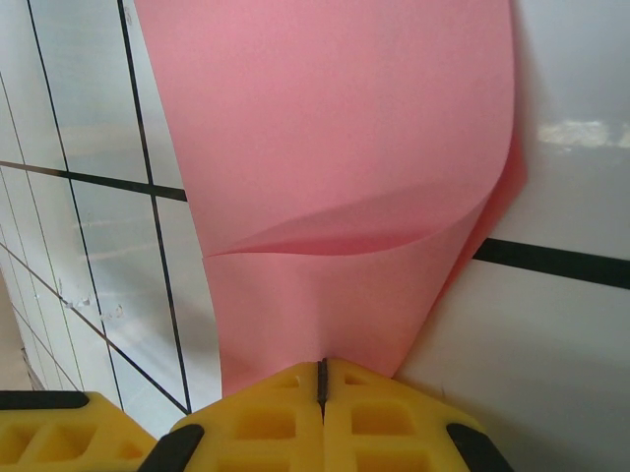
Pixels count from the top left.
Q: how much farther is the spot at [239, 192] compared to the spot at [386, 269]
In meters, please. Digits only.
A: 0.03
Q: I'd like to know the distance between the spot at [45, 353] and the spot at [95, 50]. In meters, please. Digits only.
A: 0.41
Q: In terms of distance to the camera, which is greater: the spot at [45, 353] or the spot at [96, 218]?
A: spot at [45, 353]
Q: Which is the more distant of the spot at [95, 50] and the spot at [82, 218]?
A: spot at [82, 218]
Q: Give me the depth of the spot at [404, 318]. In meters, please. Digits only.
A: 0.08
